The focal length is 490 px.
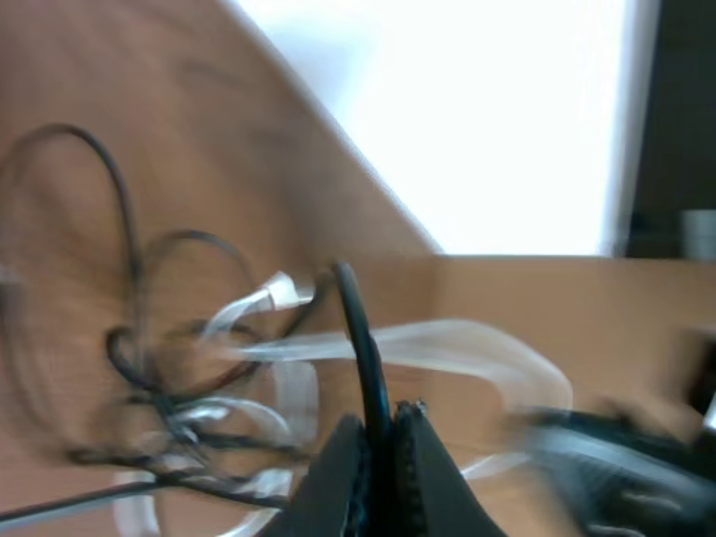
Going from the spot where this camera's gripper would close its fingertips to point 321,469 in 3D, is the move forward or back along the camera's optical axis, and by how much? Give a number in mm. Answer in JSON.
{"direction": "back", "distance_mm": 25}

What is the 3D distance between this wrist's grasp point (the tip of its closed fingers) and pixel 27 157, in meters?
0.330

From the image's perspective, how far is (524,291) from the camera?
3.304 feet

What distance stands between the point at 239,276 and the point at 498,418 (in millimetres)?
678

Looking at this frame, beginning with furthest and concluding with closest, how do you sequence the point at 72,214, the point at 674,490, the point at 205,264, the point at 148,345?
the point at 205,264, the point at 148,345, the point at 72,214, the point at 674,490

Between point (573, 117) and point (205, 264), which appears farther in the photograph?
point (573, 117)

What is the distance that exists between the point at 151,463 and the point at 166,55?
344 millimetres

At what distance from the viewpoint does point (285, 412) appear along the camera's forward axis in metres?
0.588

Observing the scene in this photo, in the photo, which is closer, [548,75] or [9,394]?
[9,394]

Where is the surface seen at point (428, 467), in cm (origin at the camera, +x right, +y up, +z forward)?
(1.0, -2.9, 7.0)

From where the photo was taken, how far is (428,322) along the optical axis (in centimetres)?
106.8

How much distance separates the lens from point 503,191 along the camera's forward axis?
30.88 inches

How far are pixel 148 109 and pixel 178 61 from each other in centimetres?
5.9

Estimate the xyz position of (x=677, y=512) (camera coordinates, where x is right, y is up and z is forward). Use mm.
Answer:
(144, -110, 208)

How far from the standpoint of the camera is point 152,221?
1.343ft

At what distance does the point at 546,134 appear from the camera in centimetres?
61.2

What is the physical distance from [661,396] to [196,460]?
0.805 m

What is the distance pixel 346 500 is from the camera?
6.3 cm

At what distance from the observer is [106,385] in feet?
1.233

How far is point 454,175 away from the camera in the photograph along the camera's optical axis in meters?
0.755

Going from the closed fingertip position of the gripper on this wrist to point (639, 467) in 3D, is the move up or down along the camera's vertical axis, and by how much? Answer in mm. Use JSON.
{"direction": "down", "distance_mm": 56}

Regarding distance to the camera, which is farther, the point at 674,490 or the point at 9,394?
the point at 9,394

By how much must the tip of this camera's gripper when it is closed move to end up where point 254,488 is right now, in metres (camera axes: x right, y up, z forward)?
(-0.118, -0.208, 0.442)

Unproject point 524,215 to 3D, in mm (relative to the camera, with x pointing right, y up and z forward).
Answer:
(302, 96, 861)

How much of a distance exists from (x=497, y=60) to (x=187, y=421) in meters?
0.469

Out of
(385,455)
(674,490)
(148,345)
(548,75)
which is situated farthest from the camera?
(548,75)

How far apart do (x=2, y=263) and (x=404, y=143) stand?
50.7 cm
